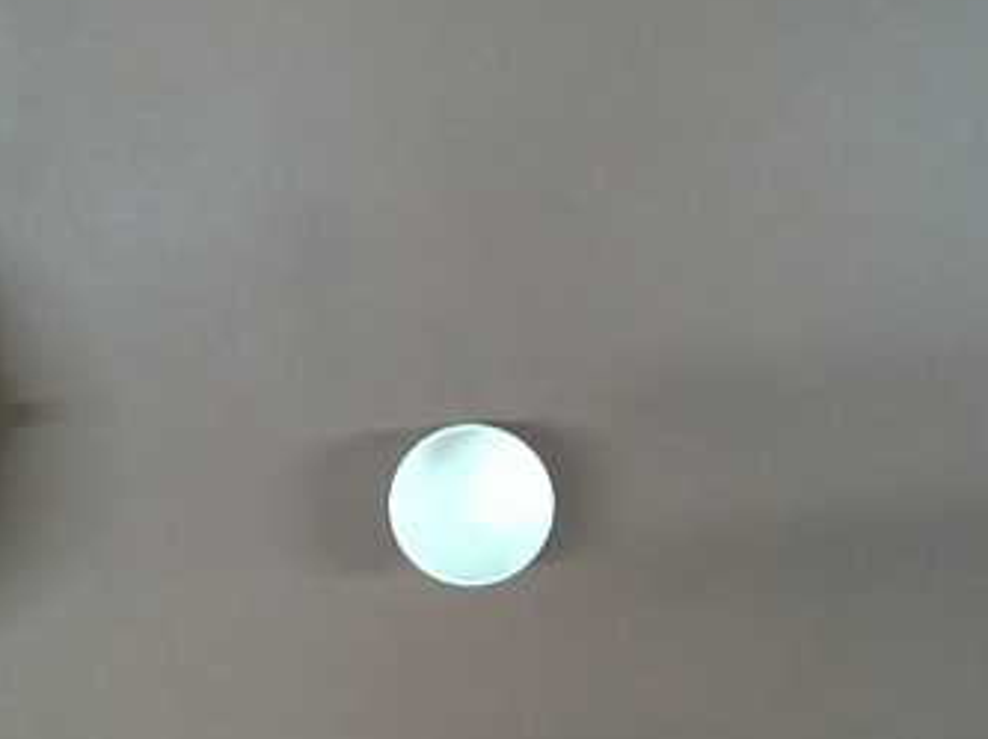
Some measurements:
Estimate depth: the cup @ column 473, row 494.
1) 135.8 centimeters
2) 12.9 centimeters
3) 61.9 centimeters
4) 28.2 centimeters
3) 61.9 centimeters
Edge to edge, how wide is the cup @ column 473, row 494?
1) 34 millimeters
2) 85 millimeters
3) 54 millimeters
2) 85 millimeters
